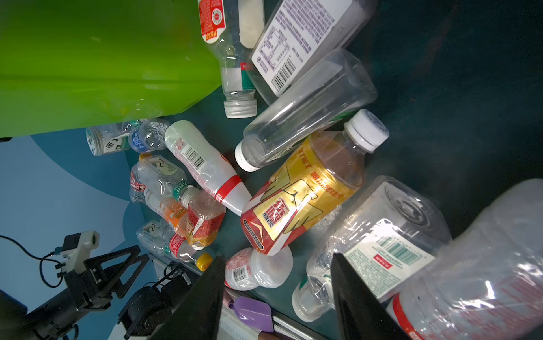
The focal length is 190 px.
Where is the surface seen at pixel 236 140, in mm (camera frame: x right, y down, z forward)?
(-60, -23, 305)

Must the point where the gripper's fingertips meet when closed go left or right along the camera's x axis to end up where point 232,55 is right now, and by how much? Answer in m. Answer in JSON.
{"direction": "left", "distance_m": 0.044}

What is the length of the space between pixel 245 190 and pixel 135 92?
18.5cm

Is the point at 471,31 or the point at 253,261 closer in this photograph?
the point at 471,31

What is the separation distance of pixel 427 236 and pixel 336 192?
0.065 meters

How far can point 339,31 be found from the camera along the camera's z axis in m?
0.149

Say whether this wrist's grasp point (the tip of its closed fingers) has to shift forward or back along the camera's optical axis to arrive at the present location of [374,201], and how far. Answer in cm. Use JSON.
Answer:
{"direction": "forward", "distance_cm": 5.4}

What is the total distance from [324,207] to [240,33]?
0.639ft

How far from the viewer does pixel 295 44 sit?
168mm

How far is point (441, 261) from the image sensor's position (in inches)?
5.49

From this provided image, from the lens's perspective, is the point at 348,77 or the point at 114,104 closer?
the point at 348,77

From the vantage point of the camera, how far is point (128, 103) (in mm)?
252

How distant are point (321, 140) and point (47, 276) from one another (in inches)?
33.94

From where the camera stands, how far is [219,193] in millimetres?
285

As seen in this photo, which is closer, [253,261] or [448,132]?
[448,132]

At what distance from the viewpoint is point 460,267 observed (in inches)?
5.01

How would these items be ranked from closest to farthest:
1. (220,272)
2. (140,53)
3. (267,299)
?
(220,272) → (140,53) → (267,299)

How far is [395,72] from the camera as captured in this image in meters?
0.164

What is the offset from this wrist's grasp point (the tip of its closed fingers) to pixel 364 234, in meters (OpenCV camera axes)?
(0.073, 0.008, 0.057)

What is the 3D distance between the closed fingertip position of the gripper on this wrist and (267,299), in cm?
32.1

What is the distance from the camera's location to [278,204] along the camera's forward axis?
191 millimetres

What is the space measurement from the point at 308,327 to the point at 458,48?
374 millimetres

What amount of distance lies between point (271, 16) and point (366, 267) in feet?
0.724

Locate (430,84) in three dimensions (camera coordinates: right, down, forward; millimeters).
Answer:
(125, -53, 152)

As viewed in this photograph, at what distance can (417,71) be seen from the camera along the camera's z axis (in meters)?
0.155

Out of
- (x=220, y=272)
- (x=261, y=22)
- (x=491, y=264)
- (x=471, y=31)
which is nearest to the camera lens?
(x=220, y=272)

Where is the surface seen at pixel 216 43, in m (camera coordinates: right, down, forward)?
(-0.060, -0.111, 0.202)
